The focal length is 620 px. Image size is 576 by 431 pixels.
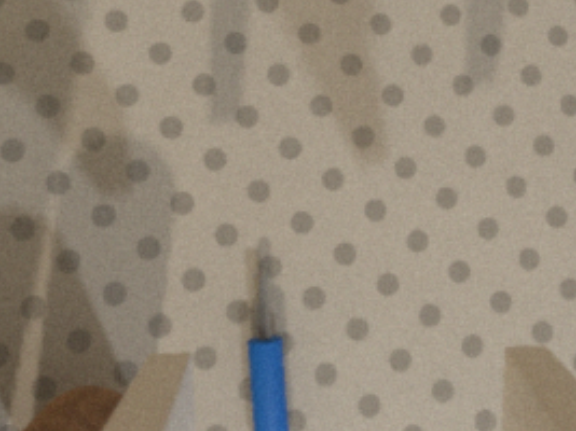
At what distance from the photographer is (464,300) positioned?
0.183m

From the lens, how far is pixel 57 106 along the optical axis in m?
0.173

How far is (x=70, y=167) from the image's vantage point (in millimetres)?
174

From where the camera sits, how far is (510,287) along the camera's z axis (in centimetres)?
18.3
